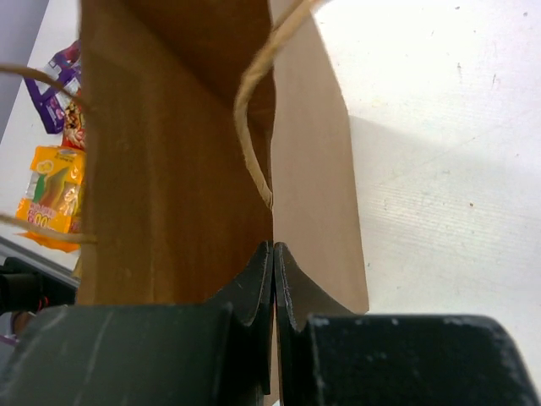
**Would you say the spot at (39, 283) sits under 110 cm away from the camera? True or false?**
True.

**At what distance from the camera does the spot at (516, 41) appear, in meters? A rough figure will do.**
About 0.39 m.

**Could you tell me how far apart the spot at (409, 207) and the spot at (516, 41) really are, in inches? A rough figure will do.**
About 9 in.

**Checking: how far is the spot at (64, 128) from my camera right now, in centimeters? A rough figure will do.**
About 58 cm.

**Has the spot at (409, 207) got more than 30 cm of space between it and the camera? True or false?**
True.

